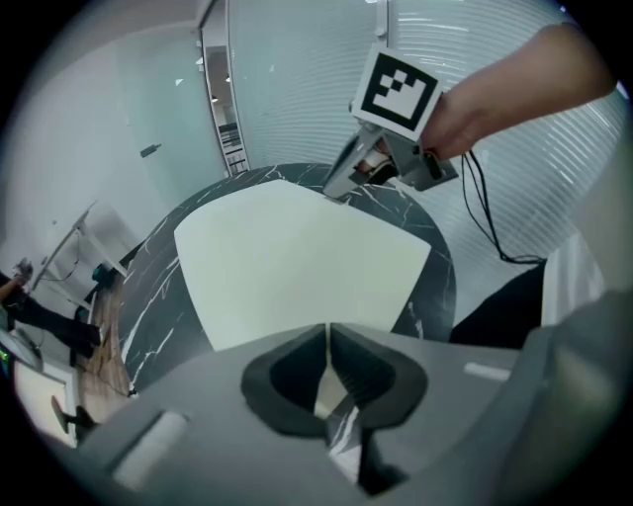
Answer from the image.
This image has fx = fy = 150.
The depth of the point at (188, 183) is 1.253 metres.
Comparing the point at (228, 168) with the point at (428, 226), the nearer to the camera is the point at (428, 226).
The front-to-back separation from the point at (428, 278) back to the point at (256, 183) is 0.268 metres.
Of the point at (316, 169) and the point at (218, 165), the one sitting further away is the point at (218, 165).
